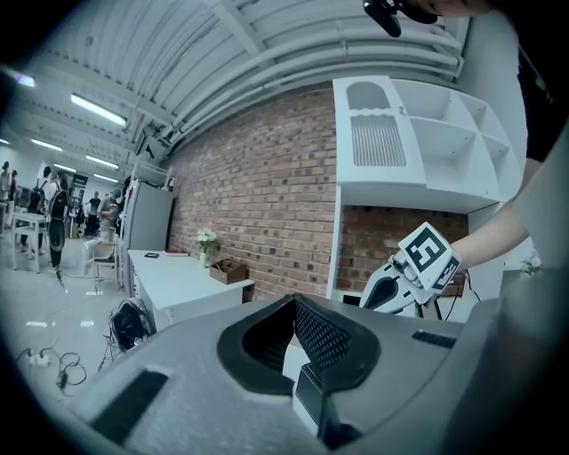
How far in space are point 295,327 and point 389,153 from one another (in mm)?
537

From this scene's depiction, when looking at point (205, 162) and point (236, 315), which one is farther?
point (205, 162)

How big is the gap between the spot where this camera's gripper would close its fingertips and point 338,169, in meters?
0.43

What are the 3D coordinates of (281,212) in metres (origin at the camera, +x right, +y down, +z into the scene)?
(-0.039, -0.091, 0.846)

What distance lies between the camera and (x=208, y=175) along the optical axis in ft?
4.15

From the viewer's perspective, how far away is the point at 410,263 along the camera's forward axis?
0.17 m

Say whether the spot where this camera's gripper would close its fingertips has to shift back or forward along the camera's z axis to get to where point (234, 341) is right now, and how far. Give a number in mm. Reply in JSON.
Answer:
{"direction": "back", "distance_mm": 62}

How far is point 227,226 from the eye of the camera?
103.2cm

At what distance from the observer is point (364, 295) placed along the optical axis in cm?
22.7

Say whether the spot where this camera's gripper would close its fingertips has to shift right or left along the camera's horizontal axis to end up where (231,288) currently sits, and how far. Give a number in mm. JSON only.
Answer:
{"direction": "left", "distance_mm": 324}

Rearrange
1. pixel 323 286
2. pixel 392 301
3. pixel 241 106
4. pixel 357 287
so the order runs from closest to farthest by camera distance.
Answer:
pixel 392 301
pixel 357 287
pixel 323 286
pixel 241 106

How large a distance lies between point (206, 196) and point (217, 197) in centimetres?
19.0

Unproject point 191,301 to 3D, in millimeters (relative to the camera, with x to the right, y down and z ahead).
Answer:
(-415, 324, 465)

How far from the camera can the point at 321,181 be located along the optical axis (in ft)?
2.52

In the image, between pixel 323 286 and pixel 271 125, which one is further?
pixel 271 125

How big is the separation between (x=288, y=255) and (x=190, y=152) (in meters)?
2.15

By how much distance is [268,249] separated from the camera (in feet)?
2.79

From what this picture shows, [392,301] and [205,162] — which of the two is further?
[205,162]

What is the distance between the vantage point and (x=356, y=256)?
0.64m

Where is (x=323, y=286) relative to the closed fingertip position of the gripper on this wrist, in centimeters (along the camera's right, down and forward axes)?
(18.7, 27.3, 57.7)

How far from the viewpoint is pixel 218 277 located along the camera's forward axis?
74.8 centimetres

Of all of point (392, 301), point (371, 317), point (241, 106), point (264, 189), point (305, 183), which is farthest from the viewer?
point (241, 106)

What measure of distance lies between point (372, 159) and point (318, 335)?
499 mm

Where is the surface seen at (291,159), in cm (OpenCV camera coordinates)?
(2.5, -46.8, 87.0)

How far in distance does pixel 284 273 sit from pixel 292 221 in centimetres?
31.6

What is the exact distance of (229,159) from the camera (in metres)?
1.15

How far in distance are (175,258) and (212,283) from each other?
0.68 meters
